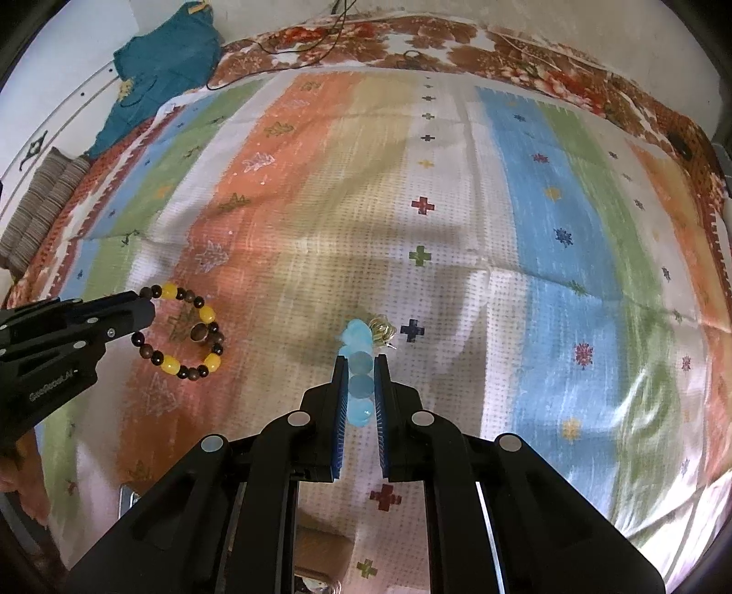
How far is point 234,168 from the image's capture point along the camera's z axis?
284 mm

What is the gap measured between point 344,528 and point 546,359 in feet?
0.594

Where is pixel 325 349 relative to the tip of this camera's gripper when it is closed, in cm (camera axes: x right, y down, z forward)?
(-2.8, -0.1, 6.1)

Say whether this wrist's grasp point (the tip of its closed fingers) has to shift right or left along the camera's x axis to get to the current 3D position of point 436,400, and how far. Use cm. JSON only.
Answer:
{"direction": "right", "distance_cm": 4.4}

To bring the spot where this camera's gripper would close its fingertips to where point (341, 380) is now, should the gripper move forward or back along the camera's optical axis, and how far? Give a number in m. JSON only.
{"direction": "back", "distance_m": 0.027}

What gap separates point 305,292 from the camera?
0.692 ft

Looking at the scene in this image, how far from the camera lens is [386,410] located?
8.4cm

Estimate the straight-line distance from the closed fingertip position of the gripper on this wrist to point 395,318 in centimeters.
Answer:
7.1

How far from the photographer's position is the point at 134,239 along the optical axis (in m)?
0.248

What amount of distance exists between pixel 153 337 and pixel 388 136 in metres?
0.322

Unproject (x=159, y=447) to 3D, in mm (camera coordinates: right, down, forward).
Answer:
(-167, 121, 159)

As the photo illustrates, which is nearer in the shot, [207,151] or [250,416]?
[250,416]

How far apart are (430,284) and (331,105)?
30.6 centimetres

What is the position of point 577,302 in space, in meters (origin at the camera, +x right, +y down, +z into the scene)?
(0.174, 0.003, 0.184)

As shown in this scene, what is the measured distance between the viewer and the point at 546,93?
0.360 meters

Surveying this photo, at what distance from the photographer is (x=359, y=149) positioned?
276mm

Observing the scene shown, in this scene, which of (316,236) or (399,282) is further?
(316,236)

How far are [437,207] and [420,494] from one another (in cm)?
22.1

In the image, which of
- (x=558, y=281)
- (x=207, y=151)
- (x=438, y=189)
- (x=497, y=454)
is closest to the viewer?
(x=497, y=454)

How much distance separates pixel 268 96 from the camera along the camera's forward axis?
0.360 metres

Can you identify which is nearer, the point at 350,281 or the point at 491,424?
the point at 491,424

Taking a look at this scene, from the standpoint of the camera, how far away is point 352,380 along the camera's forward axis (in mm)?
120

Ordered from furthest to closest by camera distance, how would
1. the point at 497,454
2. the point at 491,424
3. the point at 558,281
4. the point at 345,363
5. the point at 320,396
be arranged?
1. the point at 558,281
2. the point at 491,424
3. the point at 345,363
4. the point at 320,396
5. the point at 497,454

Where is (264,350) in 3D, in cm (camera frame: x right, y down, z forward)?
(-7.4, 3.8, 19.5)

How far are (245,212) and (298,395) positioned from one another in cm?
18.2

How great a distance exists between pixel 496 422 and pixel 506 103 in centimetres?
45.4

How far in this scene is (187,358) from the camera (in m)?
0.194
